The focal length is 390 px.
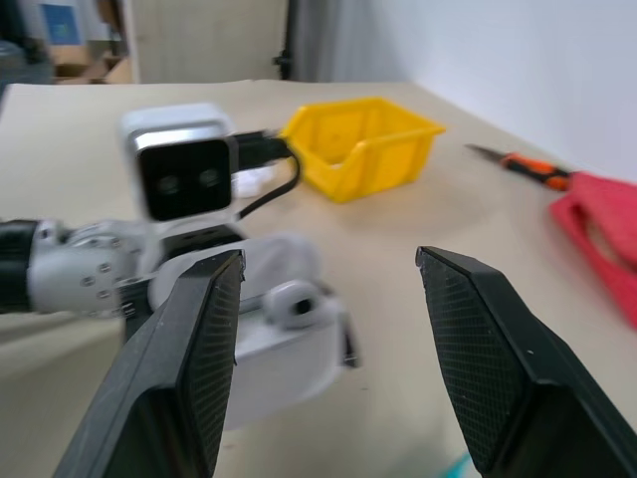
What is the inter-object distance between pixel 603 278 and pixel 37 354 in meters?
0.476

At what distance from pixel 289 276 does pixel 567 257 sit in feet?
1.260

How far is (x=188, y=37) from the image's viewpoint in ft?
3.027

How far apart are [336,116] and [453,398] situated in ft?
1.447

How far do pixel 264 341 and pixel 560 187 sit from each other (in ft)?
1.821

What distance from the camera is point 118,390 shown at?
0.058 meters

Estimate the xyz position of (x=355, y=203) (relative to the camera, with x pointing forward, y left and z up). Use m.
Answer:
(0.441, -0.049, 0.040)

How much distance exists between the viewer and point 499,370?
0.063 meters

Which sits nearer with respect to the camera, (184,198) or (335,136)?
(184,198)

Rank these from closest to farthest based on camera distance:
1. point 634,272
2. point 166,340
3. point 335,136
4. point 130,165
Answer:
1. point 166,340
2. point 130,165
3. point 634,272
4. point 335,136

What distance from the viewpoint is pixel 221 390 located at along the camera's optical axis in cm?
7.6

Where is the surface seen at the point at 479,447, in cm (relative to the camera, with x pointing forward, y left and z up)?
(7.0, -3.0, -3.8)

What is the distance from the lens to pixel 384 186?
45.9 centimetres

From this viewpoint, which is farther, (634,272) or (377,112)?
(377,112)

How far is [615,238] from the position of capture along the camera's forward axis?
378 millimetres

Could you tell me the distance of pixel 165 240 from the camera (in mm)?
187

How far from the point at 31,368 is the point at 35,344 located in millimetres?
18

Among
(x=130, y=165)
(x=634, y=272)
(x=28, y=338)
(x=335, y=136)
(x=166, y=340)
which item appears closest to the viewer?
(x=166, y=340)

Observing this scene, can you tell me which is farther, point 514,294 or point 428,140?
point 428,140

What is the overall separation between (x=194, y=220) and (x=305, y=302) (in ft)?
0.324

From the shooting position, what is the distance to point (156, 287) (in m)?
0.156

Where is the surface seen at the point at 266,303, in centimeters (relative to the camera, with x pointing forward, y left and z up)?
(11.7, 1.4, -1.9)

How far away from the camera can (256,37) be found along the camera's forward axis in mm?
973
